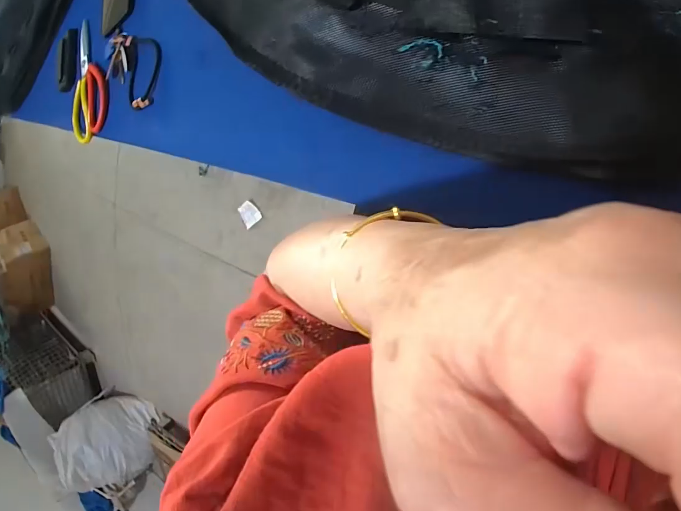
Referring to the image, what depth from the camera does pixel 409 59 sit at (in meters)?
0.259

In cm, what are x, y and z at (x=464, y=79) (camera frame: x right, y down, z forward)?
(8.7, -13.2, 25.2)

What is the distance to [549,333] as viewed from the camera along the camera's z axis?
6.0 cm

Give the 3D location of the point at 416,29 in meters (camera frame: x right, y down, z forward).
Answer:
(0.049, -0.170, 0.247)

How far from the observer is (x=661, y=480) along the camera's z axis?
0.058 meters

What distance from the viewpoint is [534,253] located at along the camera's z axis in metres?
0.060

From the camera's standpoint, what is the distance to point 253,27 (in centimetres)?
29.2

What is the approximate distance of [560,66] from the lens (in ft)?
0.721

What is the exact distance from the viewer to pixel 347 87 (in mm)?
286

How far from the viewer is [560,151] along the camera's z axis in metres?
0.243

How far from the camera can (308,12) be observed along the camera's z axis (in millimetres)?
274
